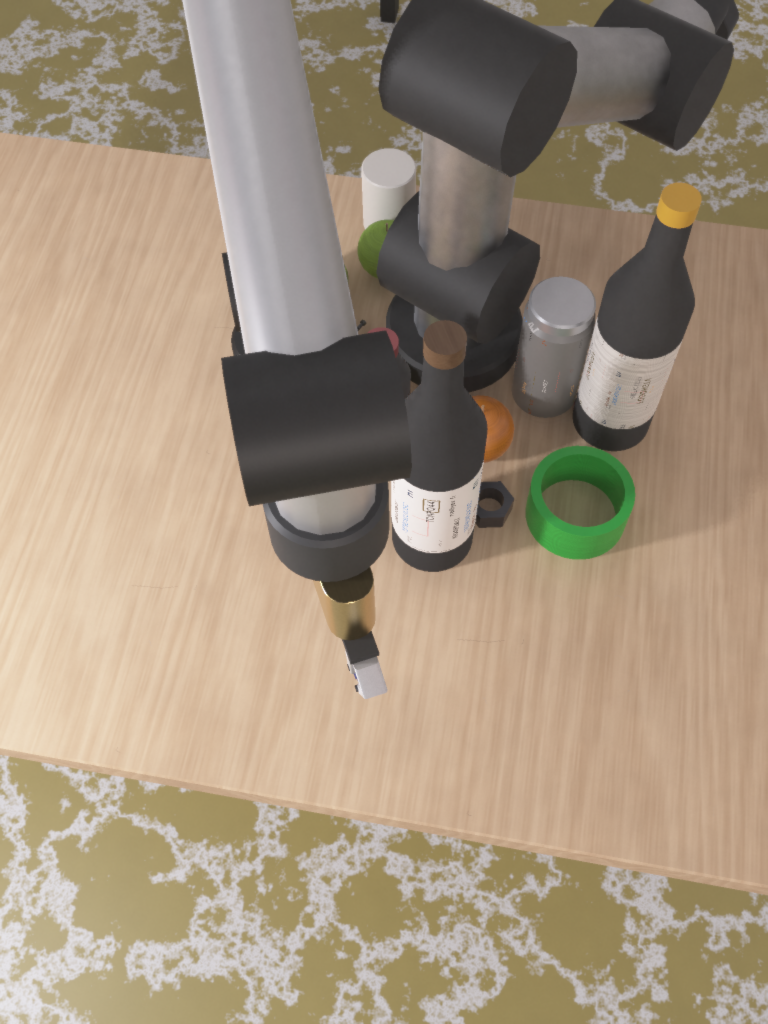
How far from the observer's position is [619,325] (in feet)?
2.956

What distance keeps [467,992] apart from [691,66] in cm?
111.3

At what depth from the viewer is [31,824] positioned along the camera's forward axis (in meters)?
1.492

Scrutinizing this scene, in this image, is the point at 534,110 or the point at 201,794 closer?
the point at 534,110

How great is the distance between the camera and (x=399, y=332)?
1.083 m

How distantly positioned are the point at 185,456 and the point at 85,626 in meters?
0.194

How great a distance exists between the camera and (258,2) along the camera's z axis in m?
0.552

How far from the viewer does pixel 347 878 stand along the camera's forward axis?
1454 millimetres

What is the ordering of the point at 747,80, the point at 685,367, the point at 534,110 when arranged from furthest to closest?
1. the point at 747,80
2. the point at 685,367
3. the point at 534,110

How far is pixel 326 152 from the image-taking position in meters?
2.098

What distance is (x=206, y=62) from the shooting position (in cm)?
55.3

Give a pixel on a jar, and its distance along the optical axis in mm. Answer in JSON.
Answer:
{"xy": [553, 346], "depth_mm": 967}

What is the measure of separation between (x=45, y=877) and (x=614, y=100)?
3.919 ft

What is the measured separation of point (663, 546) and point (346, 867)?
71.1 cm

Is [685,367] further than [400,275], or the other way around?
[685,367]

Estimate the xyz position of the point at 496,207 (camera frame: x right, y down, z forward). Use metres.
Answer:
(0.095, -0.257, 0.912)

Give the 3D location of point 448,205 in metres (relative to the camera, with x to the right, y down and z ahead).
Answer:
(0.054, -0.257, 0.905)

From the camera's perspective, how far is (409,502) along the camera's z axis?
894 millimetres
